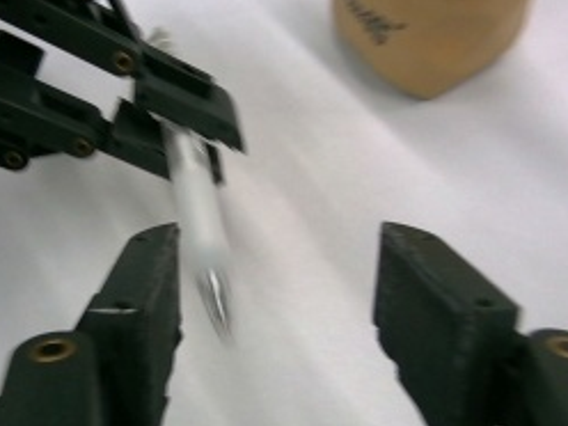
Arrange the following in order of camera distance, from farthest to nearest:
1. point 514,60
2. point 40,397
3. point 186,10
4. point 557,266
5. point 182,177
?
point 186,10 > point 514,60 > point 557,266 > point 182,177 > point 40,397

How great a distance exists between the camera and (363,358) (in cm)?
18.4

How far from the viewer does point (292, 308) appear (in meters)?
0.19

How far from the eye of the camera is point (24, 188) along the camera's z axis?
225 mm

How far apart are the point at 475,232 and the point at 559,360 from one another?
0.467 ft

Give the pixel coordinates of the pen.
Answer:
(202, 211)

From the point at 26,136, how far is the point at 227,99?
0.219 feet

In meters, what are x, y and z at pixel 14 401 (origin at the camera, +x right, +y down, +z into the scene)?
(-0.033, 0.023, 0.056)

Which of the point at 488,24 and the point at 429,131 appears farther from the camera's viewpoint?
the point at 429,131

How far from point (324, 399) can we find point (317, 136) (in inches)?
4.45

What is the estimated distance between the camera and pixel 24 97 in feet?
0.49

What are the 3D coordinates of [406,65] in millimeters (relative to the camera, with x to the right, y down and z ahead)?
(50, -61, 215)

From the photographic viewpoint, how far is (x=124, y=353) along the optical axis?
0.07 m

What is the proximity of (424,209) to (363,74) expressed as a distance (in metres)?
0.07

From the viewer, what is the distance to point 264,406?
178 mm

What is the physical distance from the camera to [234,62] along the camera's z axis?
0.25 metres

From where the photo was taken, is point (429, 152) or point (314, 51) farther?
point (314, 51)

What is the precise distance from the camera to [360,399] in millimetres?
178
